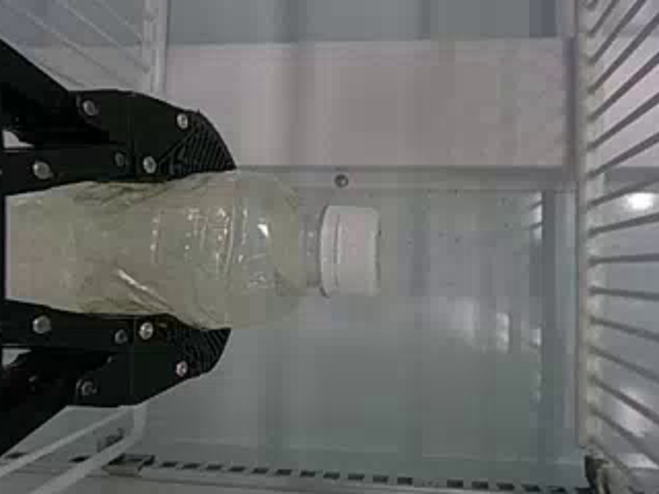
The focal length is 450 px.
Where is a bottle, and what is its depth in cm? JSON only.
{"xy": [198, 248], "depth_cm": 13.4}
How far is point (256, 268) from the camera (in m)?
0.139
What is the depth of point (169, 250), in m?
0.134
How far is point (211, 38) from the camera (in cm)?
31.9
